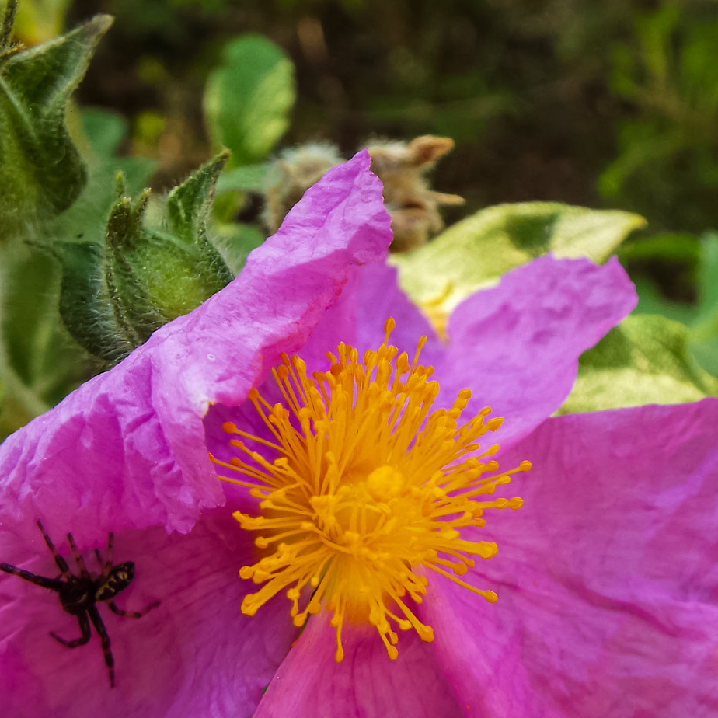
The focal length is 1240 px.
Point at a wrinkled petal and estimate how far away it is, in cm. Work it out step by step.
Pixel: (189, 374)
Edge pixels: (10, 521), (379, 202)
Size in pixels = √((379 − 10)² + (521 − 202)²) = 488 px
Physical size ≈ 2.4 cm
Depth = focal length × physical size ÷ size in pixels = 1240 × 2.4 ÷ 488 = 6.1 cm
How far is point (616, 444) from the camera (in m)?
0.076
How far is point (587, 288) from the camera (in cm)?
8.0
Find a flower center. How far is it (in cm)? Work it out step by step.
Pixel: (367, 489)
Edge pixels: (341, 658), (389, 320)
Size in pixels = √((389 − 341)² + (658 − 320)²) = 341 px
Physical size ≈ 2.0 cm
Depth = focal length × physical size ÷ size in pixels = 1240 × 2.0 ÷ 341 = 7.3 cm
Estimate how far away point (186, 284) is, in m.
0.067
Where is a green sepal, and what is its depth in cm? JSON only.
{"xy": [8, 132], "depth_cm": 7.0}
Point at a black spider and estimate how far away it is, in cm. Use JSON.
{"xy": [81, 590], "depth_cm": 6.6}
